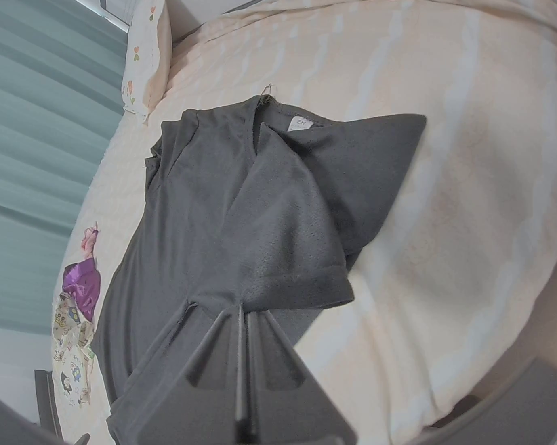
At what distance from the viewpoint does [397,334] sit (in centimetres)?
11.4

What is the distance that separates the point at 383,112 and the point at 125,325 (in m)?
0.430

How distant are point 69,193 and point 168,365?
5.578 ft

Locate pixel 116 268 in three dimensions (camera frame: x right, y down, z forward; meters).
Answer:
(-0.333, 0.107, 0.354)

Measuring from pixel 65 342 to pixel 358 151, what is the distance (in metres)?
0.663

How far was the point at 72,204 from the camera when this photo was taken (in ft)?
3.652

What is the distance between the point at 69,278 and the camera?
1.315ft

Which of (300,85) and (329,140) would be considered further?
(300,85)

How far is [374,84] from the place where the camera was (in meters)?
0.153

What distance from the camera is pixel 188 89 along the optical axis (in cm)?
38.6

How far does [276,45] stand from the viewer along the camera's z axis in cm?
24.9

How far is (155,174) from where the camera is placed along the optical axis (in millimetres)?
315

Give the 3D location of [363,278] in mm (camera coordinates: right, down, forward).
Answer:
(55, 37, 133)

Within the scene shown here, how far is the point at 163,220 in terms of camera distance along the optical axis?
27.6 cm

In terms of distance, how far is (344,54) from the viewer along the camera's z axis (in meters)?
0.177

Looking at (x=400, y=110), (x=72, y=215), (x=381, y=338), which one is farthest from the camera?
(x=72, y=215)

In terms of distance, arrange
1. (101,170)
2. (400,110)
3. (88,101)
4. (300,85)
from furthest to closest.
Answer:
(88,101) → (101,170) → (300,85) → (400,110)

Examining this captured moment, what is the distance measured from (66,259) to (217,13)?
1.544m

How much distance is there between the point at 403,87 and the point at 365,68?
0.045 m

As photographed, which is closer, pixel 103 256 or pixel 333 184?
pixel 333 184

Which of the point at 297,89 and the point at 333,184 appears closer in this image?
the point at 333,184

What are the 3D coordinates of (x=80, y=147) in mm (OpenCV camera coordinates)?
(-1365, -500, 988)

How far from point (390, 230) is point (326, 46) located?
0.214 m
